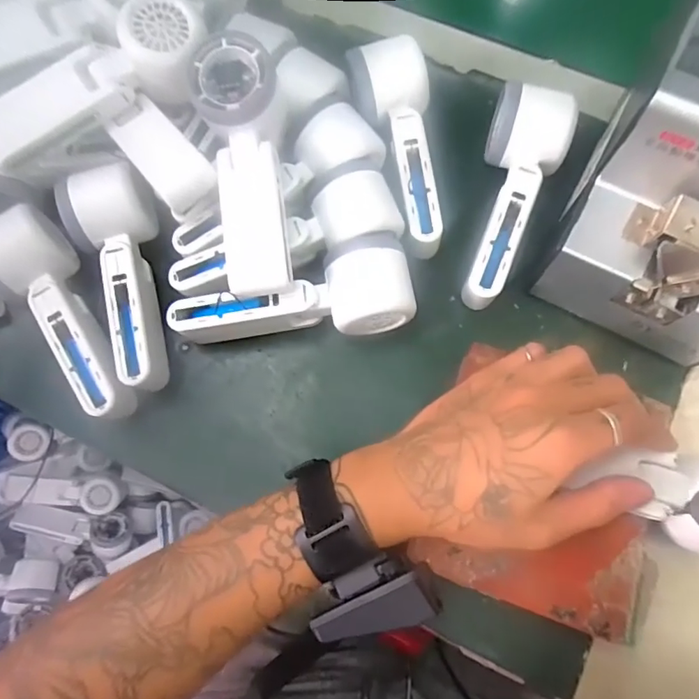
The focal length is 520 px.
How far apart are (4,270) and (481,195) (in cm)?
33.8

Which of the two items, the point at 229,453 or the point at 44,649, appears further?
the point at 229,453

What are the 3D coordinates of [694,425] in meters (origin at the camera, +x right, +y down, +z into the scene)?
(0.237, 0.053, 0.351)

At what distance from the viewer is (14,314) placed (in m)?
0.390

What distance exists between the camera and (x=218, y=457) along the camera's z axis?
36.5 centimetres

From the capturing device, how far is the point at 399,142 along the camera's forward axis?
0.373 meters

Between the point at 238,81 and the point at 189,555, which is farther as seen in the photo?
the point at 238,81

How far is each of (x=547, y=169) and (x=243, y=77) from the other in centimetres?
22.0

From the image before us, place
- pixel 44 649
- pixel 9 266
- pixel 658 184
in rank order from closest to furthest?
pixel 44 649 → pixel 658 184 → pixel 9 266

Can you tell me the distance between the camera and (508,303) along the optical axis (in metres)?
0.382

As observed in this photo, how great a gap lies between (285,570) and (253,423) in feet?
0.404

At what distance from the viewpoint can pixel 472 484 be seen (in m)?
0.260

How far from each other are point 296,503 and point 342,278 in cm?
15.3

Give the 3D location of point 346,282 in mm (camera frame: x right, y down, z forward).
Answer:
(-2, -46, 353)

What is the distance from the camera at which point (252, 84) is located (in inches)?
13.10

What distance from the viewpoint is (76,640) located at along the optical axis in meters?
0.263

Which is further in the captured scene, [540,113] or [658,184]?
[540,113]

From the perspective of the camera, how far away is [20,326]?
39.1 cm

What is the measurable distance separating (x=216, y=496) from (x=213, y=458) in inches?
1.03

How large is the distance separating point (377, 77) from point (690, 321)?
10.67 inches

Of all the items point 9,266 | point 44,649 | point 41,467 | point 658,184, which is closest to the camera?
point 44,649

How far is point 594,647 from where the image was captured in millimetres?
321

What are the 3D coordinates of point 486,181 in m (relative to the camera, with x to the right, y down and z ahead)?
(0.104, -0.128, 0.391)
